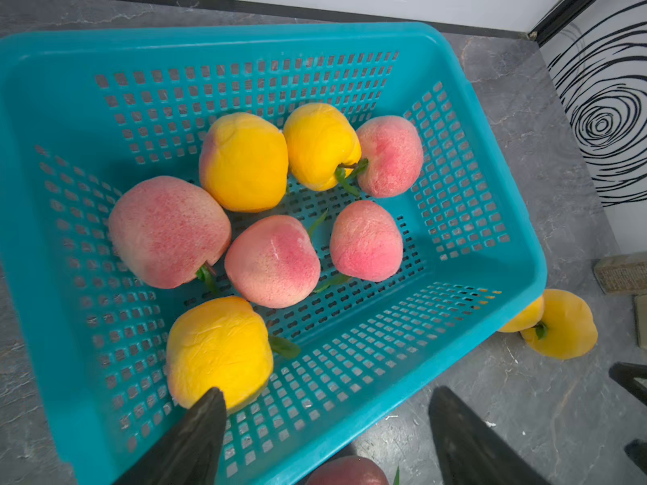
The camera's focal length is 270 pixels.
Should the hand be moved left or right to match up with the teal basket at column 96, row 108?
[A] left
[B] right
A
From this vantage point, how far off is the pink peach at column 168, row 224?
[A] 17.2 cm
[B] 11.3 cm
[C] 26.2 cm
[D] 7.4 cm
A
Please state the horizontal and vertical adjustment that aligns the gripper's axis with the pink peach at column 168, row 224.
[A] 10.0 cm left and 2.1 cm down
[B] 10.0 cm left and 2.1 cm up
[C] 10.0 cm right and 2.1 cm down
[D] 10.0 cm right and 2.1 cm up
B
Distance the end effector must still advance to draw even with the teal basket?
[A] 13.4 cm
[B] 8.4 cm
A
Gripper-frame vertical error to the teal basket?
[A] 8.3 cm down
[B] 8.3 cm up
B
